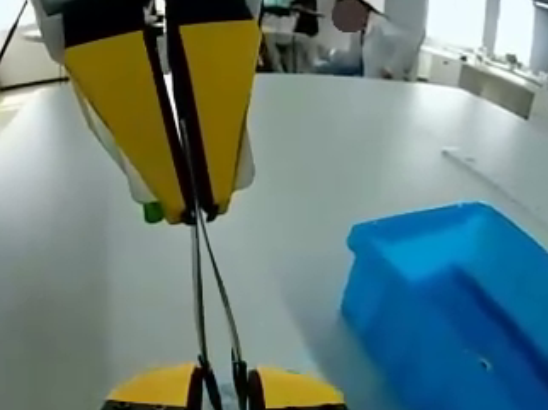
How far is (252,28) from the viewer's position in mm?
86

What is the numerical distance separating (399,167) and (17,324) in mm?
374

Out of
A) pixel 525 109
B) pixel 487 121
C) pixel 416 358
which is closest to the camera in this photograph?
pixel 416 358

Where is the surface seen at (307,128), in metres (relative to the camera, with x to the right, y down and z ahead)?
(0.044, -0.100, 0.462)

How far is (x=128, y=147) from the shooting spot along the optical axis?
7.1cm

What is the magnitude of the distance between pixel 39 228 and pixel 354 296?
22.0 cm

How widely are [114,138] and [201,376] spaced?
0.071m

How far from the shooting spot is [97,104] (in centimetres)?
7.1

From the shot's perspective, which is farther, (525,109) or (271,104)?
(525,109)

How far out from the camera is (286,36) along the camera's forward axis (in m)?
2.148

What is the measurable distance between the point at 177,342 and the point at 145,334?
0.017 metres

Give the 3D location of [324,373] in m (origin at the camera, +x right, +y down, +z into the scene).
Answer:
(0.026, 0.080, 0.158)

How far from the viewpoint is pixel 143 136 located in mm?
72

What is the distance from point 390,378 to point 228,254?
0.126m

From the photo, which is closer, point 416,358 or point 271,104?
point 416,358

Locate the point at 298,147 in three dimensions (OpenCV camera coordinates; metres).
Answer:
(0.028, -0.065, 0.401)

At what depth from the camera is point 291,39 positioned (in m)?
2.199

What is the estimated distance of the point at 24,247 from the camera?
0.203 meters

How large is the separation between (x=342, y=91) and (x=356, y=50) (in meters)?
1.713

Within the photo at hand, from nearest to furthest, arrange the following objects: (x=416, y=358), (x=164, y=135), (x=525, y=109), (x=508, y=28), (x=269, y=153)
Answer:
(x=164, y=135), (x=416, y=358), (x=269, y=153), (x=525, y=109), (x=508, y=28)

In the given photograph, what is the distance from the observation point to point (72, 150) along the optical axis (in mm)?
344

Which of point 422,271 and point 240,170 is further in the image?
point 422,271

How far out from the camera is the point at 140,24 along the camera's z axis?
79 millimetres
